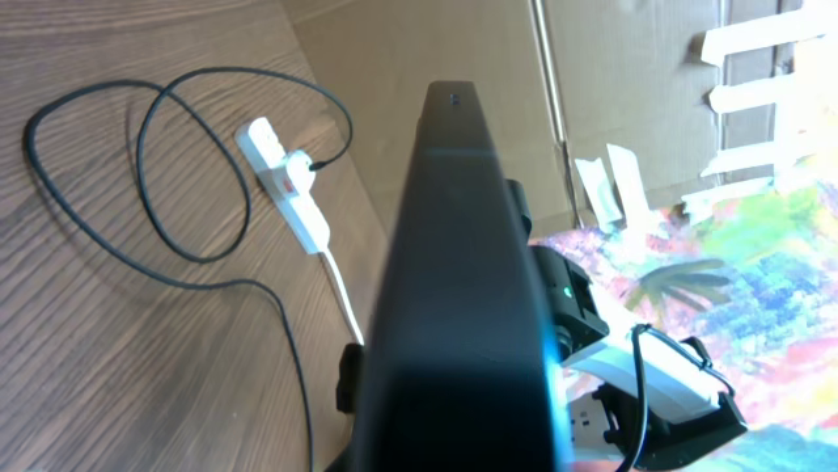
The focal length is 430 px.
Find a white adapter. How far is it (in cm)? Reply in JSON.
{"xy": [286, 176], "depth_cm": 55.2}
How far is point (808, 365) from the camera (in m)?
1.200
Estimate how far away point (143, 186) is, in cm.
37.8
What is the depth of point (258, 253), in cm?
52.2
